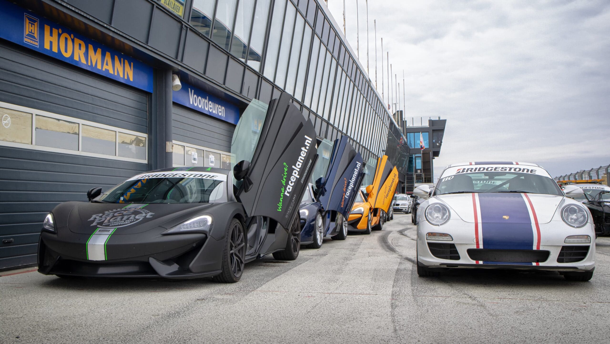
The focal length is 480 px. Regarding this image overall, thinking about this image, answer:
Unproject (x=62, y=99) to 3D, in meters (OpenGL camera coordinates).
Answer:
(-4.02, 1.20, -7.91)

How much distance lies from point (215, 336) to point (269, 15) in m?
13.7

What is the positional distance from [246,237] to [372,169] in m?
14.4

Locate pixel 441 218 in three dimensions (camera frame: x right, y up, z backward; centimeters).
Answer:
(145, -50, -509)

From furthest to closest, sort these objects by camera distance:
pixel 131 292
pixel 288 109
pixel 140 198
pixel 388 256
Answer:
pixel 388 256, pixel 288 109, pixel 140 198, pixel 131 292

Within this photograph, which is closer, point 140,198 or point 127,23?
point 140,198

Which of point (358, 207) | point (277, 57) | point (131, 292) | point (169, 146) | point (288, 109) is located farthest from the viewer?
point (277, 57)

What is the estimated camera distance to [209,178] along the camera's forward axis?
5.70m

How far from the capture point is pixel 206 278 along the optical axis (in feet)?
17.9

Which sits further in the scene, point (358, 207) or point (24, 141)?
point (358, 207)

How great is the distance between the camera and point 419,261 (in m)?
5.21

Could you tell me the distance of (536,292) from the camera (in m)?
4.64

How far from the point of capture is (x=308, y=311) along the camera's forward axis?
12.6ft

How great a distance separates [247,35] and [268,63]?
1.81m

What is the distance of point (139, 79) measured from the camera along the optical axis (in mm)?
10000

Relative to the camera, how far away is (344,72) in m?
27.0

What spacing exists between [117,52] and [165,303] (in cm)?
674

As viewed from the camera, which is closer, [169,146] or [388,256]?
[388,256]

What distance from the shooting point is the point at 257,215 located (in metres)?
5.98

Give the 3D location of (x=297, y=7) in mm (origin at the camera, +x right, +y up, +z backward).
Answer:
(-271, 6107, -17781)

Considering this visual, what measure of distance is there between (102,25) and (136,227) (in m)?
5.21

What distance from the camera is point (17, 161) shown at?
6914 mm

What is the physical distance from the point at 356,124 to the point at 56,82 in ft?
84.6
